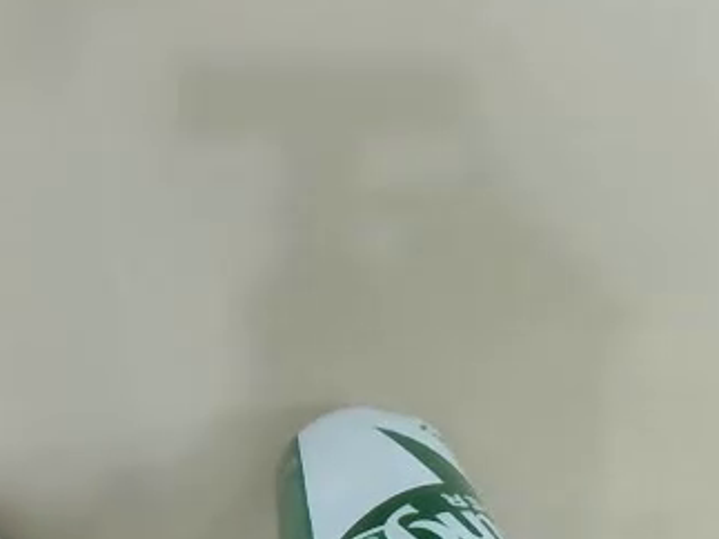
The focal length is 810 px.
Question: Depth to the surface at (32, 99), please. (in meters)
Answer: Looks like 0.214 meters.

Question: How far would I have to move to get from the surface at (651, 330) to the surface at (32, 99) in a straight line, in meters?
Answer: approx 0.197 meters

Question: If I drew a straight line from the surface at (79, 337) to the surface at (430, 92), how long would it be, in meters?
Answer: Just about 0.122 meters.

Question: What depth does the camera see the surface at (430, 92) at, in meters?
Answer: 0.226 meters.

